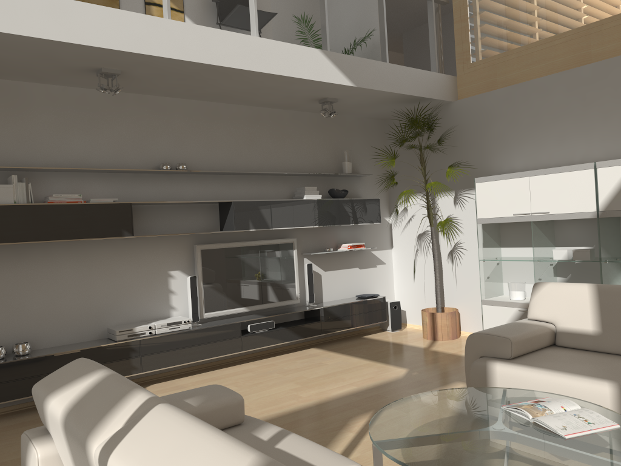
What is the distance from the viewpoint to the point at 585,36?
5076mm

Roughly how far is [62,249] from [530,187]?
427 centimetres

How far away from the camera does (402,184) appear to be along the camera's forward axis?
6.87m

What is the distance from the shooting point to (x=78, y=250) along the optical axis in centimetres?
471

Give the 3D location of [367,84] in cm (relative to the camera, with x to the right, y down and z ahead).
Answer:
(57, -149, 538)

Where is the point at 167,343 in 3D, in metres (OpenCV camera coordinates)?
(-1.29, 1.00, 4.87)

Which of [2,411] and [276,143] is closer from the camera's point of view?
[2,411]

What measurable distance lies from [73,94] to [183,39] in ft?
4.11

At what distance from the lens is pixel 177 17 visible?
17.5ft

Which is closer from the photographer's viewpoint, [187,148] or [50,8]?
[50,8]

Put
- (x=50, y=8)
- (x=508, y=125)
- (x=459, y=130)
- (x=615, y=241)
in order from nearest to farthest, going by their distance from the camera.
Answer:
(x=50, y=8) → (x=615, y=241) → (x=508, y=125) → (x=459, y=130)

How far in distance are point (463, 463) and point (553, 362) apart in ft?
4.83

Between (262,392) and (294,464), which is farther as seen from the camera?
(262,392)

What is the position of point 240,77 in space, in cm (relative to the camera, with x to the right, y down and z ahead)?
(-62, -137, 474)

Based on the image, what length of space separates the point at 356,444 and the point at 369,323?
3.13 metres

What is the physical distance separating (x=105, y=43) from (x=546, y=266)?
14.2 feet

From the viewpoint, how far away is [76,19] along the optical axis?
12.2 ft

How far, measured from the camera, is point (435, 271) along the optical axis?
6188mm

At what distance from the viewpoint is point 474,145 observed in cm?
599

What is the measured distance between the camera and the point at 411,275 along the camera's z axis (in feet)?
22.4

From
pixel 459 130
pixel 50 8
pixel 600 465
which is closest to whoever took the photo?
pixel 600 465

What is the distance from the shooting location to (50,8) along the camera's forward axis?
361 centimetres

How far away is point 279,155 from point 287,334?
198cm
